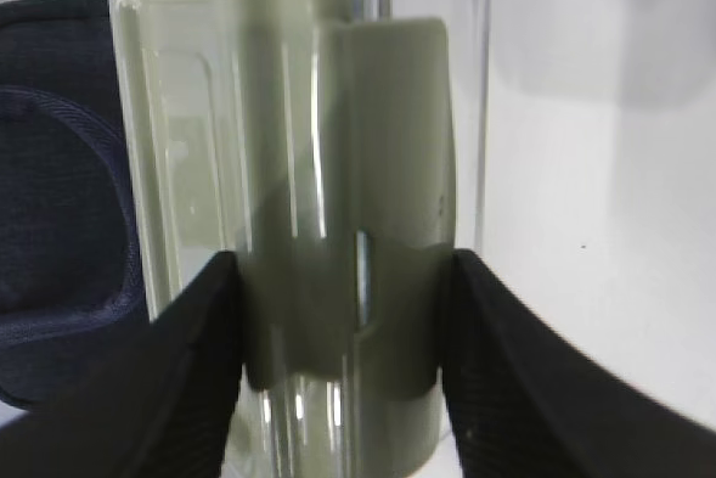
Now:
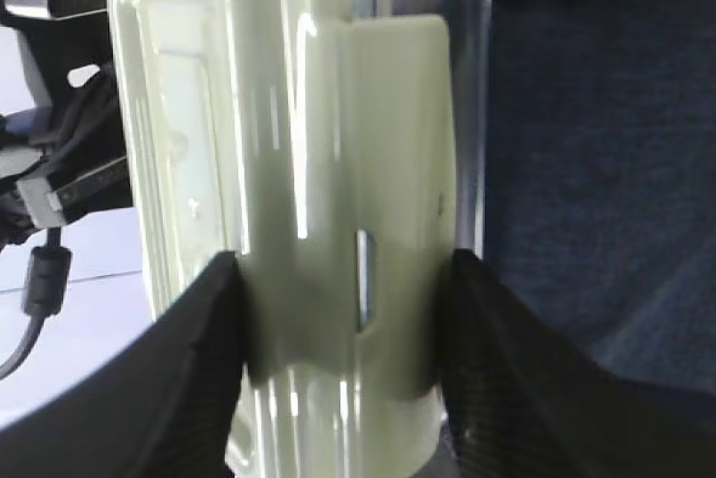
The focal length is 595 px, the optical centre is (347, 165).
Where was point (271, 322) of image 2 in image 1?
moved
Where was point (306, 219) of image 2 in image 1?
moved
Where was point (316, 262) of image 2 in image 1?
moved
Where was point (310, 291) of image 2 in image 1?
moved
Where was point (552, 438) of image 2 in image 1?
on the gripper
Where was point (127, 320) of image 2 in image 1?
out of view
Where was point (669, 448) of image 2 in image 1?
on the gripper
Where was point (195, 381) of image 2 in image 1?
on the gripper
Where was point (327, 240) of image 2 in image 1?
moved
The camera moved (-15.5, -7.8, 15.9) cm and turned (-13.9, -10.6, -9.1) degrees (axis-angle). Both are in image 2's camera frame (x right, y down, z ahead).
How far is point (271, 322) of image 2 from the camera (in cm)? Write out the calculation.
Same point in image 1: it moved, so can't triangulate
Depth by eye ≈ 10.5 cm
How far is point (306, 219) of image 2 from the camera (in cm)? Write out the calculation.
Same point in image 1: it moved, so can't triangulate
Depth by eye ≈ 9.7 cm
